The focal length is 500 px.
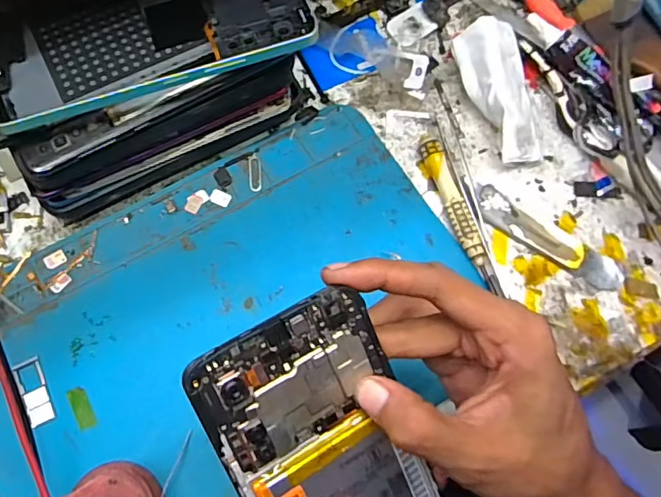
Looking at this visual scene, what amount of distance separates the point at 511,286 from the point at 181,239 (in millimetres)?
207

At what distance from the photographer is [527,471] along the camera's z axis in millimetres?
196

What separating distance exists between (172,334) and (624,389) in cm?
119.6

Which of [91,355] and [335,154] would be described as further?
[335,154]

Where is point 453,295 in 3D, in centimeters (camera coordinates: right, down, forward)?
(4.6, 1.8, 19.5)

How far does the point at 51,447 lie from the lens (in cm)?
26.1

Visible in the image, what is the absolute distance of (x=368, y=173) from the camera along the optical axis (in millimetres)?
337

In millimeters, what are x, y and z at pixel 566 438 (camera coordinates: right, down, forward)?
(92, 75, 201)

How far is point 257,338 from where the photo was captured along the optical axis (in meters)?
0.178

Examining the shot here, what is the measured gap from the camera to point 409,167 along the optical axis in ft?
1.123

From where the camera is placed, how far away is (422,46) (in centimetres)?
37.4

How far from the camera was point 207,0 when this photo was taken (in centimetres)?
27.0

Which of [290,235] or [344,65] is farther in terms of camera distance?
[344,65]

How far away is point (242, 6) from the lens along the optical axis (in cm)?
26.8

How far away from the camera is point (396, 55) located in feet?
1.202

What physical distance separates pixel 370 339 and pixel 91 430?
0.177 meters

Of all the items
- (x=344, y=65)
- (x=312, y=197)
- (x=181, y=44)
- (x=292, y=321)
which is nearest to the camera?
(x=292, y=321)

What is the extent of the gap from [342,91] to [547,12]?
160 mm

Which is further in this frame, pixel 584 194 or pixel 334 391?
pixel 584 194

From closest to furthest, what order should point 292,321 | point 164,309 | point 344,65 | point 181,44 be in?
point 292,321, point 181,44, point 164,309, point 344,65

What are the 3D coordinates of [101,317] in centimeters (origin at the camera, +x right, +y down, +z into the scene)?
(-13.8, 4.1, 28.8)

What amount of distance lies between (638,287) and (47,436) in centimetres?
35.8

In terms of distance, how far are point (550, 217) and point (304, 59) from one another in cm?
19.8
